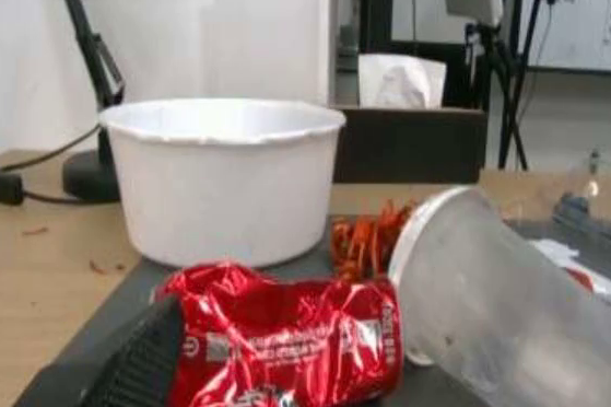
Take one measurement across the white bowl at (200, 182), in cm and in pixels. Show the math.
Real span ≈ 17.9 cm
Opposite edges: (119, 182), (330, 182)
Span in pixels = 330 - 119 = 211 px
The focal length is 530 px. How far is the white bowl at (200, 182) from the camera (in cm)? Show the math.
Distance from the camera = focal length · real span / span in pixels = 530 · 17.9 / 211 = 45.0 cm
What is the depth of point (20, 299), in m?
0.410
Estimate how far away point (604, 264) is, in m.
0.485
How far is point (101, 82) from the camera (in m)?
0.662
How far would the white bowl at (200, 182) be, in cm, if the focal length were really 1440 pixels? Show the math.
Distance from the camera = focal length · real span / span in pixels = 1440 · 17.9 / 211 = 122.2 cm
